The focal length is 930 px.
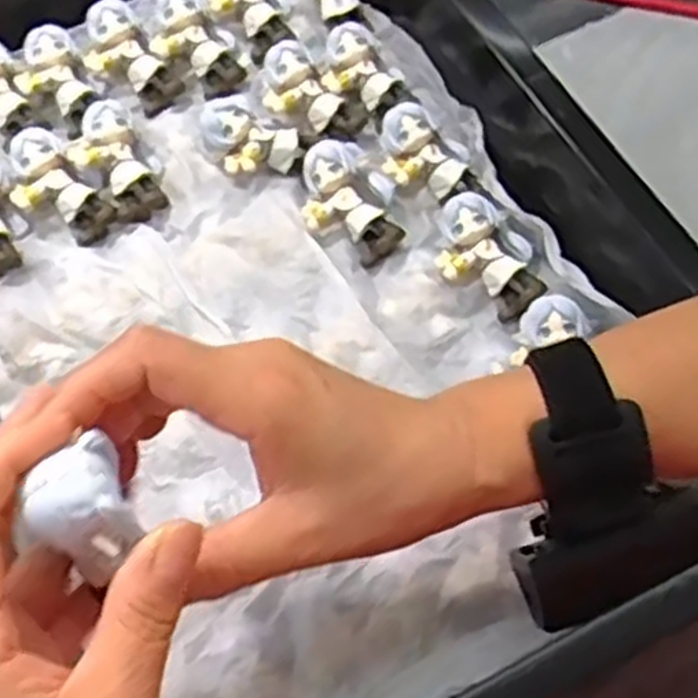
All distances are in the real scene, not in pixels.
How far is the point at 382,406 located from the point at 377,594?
0.11 metres

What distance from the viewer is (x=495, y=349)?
1.384 feet

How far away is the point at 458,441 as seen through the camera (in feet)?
0.95

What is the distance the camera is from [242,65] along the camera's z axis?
1.652 feet

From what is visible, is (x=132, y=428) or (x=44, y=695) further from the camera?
(x=132, y=428)

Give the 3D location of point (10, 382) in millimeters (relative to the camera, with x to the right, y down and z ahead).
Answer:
(-152, 15, 413)

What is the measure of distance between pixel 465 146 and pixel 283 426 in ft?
0.81

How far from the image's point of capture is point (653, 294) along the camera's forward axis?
1.328ft

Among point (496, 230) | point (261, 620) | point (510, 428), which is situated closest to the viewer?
point (510, 428)

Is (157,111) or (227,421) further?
(157,111)

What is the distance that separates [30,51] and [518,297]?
275 mm

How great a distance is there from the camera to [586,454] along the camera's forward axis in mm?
292

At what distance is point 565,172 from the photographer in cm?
44.6

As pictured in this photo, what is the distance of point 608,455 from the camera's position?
29.3 centimetres

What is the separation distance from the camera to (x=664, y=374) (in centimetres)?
30.3

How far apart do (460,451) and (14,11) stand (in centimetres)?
36.7

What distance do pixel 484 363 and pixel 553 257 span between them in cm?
5.6

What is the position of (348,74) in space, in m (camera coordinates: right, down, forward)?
(-0.001, -0.136, 0.472)

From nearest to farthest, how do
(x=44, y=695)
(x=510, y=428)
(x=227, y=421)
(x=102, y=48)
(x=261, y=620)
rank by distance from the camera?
1. (x=44, y=695)
2. (x=227, y=421)
3. (x=510, y=428)
4. (x=261, y=620)
5. (x=102, y=48)

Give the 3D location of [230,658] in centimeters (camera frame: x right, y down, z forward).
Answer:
(-4.7, 12.3, 36.1)

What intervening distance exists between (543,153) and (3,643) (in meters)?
0.34

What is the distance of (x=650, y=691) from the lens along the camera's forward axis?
38.0 cm

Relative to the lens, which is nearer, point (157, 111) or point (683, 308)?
point (683, 308)
